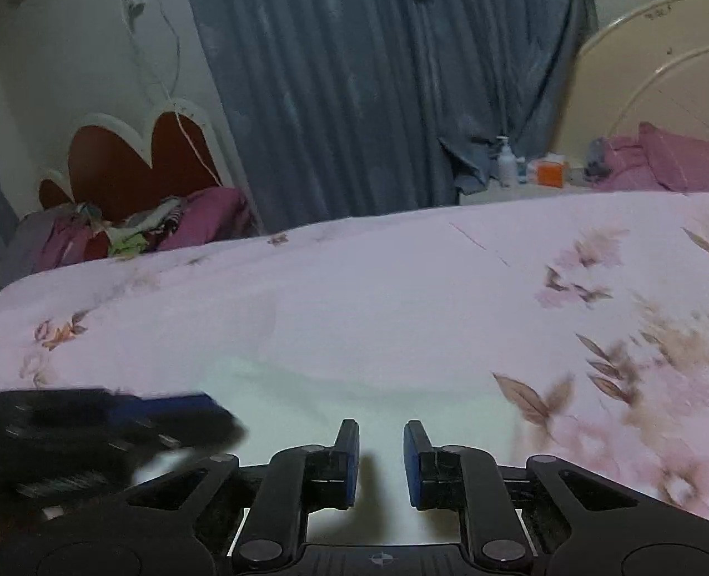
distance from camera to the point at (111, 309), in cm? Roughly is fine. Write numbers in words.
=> forty-two centimetres
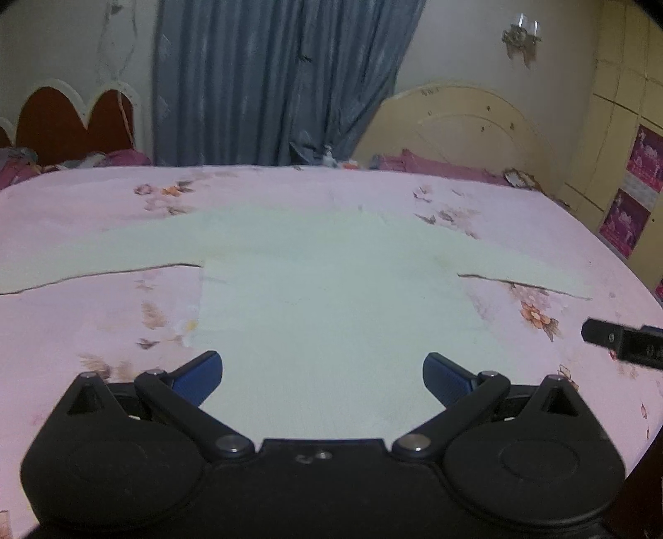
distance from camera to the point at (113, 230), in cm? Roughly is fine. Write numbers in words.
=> forty centimetres
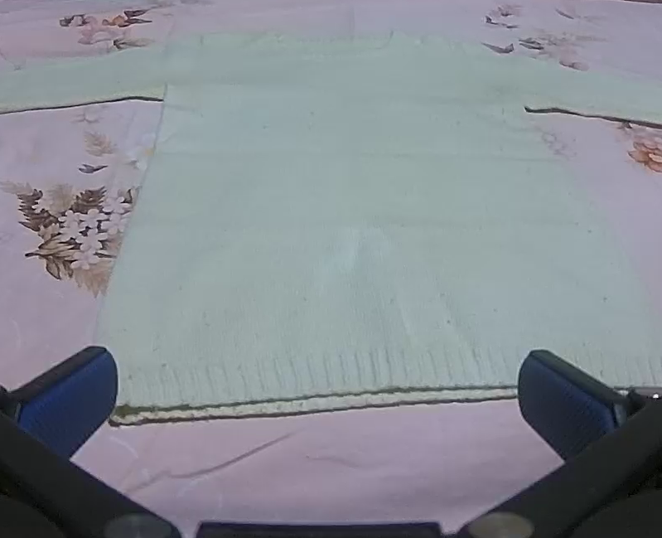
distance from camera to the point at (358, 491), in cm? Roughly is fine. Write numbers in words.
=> twenty-eight centimetres
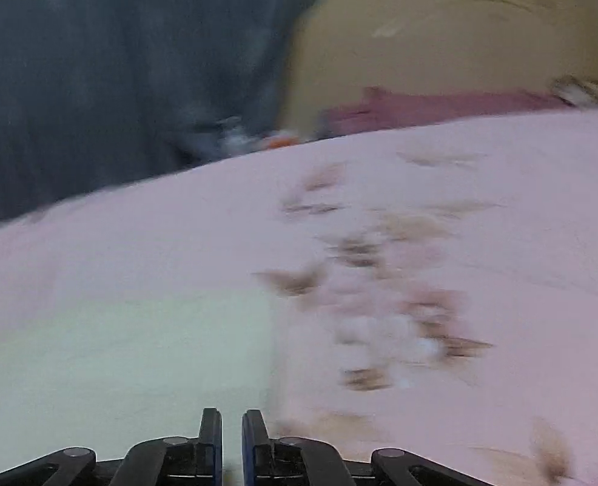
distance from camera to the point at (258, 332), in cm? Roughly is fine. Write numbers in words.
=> twenty-six centimetres
